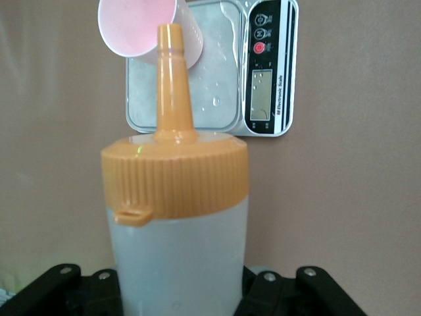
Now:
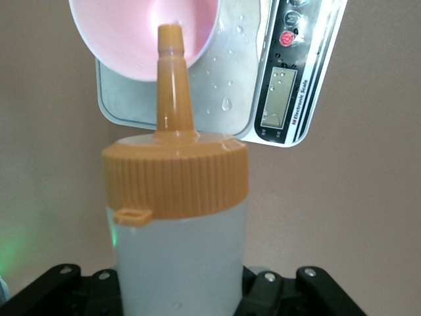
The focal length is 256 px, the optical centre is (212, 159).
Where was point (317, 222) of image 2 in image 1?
[331, 224]
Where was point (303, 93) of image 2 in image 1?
[281, 87]
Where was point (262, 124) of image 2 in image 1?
[251, 118]
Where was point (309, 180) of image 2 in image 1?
[311, 175]
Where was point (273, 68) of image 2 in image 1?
[253, 71]
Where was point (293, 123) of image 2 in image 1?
[278, 113]
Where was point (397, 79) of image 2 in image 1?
[367, 66]
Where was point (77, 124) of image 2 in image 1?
hidden
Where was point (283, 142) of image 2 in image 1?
[272, 132]
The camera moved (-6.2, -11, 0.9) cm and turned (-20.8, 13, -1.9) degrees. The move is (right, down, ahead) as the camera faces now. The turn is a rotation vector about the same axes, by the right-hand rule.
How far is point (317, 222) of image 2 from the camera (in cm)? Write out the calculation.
Match in image 1: (331, 224)
Lens distortion: small
Without the rotation = (331, 224) rotated by (20.8, -13, 1.9) degrees = (263, 131)
Shift in y = 131 - 222 = -91 px
Pixels from centre = 131 - 159 = -28 px
Depth = (focal length · move down - pixels from centre · move ahead) / shift = (256 · (-11) - (-28) · 0.9) / (-91) = (-2816 - (-25.2)) / (-91) = -2790.8 / (-91) = 30.7 cm
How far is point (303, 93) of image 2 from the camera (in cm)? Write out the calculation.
Match in image 1: (281, 87)
Lens distortion: small
Without the rotation = (281, 87) rotated by (20.8, -13, 1.9) degrees = (232, -23)
Shift in y = -23 - 93 = -116 px
Pixels from centre = -23 - 159 = -182 px
Depth = (focal length · move down - pixels from centre · move ahead) / shift = (256 · (-11) - (-182) · 0.9) / (-116) = (-2816 - (-163.8)) / (-116) = -2652.2 / (-116) = 22.9 cm
